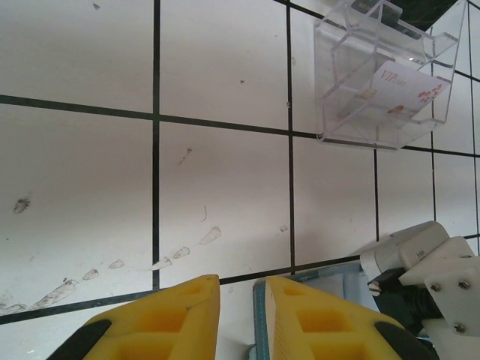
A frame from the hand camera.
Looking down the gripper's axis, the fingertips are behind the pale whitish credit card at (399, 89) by 17 cm.
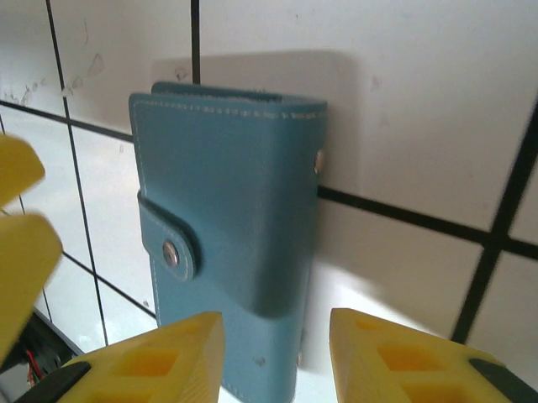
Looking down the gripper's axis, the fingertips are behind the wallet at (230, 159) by 2 cm.
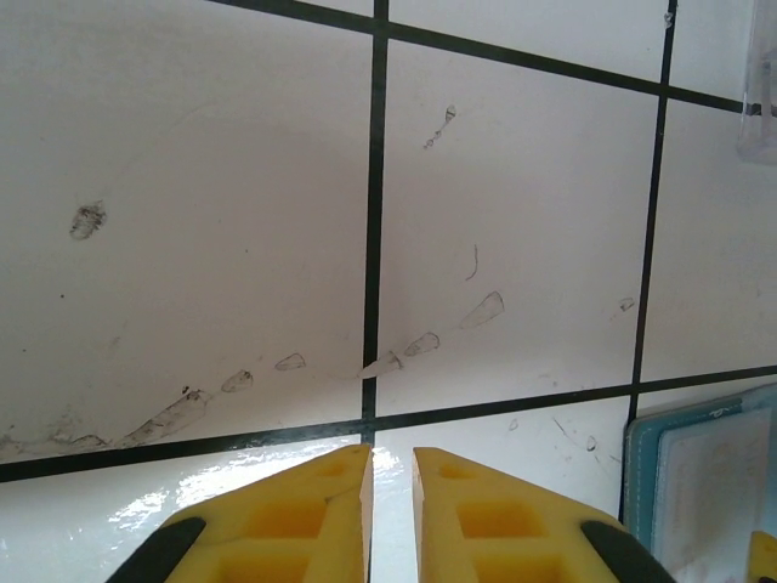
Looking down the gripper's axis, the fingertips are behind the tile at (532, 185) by 7 cm.
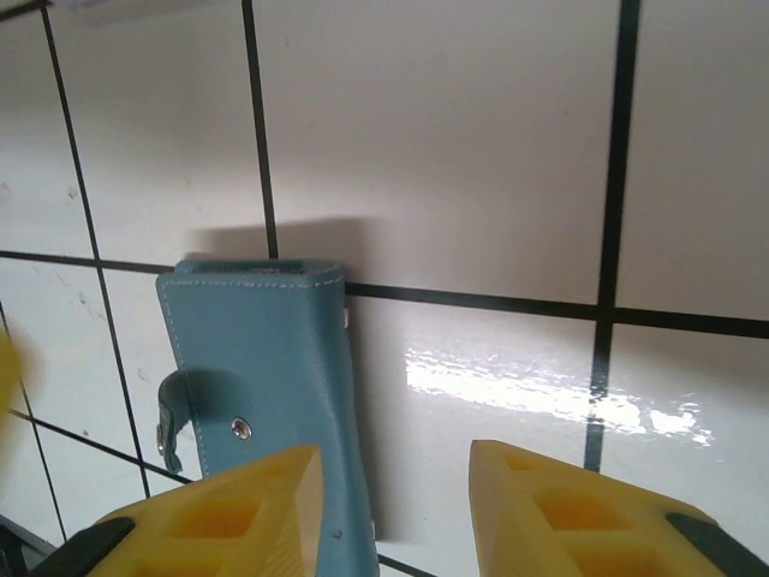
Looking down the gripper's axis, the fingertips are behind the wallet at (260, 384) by 5 cm.
